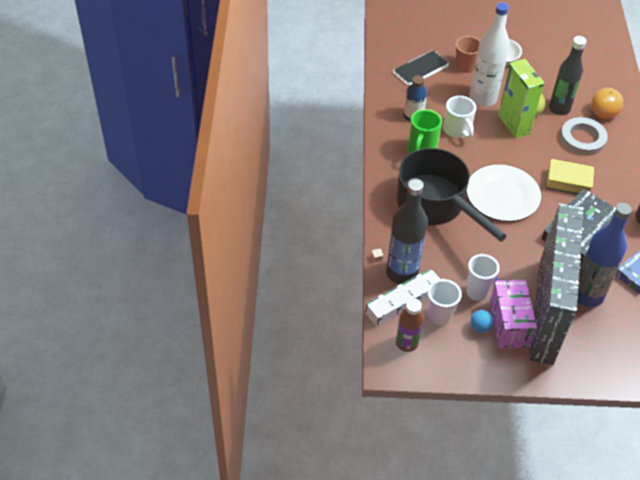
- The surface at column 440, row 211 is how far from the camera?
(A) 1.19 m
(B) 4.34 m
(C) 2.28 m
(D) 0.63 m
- C
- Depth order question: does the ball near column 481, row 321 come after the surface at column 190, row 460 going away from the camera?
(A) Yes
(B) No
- B
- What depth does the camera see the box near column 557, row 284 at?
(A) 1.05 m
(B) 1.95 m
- B
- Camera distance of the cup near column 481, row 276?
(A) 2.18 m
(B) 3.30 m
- A
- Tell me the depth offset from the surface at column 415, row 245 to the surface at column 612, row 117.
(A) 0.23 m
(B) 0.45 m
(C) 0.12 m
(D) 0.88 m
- B
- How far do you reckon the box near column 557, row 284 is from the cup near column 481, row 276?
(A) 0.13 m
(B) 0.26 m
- B
